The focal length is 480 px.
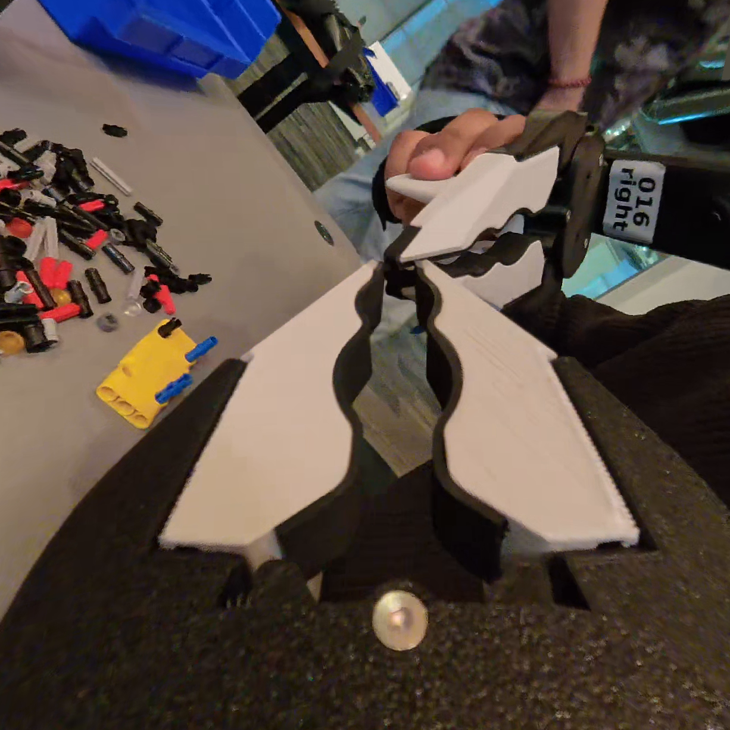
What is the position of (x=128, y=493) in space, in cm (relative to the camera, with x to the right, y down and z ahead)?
(-3.3, 1.7, 7.5)

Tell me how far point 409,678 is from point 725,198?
0.23m

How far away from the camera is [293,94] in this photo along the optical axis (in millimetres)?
2297

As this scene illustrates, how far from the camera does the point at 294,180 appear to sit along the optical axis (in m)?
0.56

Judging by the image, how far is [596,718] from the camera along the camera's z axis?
0.155 feet

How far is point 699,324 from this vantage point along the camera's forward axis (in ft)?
1.09

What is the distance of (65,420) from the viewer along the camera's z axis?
0.579 ft

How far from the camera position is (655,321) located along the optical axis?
37.7 cm

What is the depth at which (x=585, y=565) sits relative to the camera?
0.205ft

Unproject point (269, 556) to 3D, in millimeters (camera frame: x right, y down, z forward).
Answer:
(-12, 24, 68)

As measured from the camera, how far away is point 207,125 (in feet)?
1.38

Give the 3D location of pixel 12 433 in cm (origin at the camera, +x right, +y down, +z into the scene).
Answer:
(-10.7, 1.8, 16.0)

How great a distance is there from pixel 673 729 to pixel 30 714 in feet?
0.20

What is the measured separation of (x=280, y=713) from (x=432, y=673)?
0.01 m

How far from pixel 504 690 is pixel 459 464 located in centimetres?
3.0

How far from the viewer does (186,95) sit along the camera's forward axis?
419 mm
